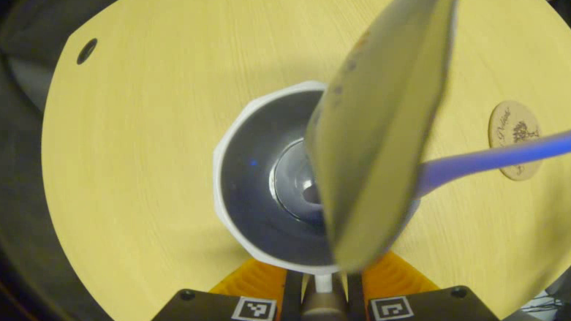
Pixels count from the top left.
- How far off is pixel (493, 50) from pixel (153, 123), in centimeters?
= 48.6
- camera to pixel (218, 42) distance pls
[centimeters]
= 24.9
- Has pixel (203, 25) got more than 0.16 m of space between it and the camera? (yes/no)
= yes
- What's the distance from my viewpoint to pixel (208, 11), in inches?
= 10.2
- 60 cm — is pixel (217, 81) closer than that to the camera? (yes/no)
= yes
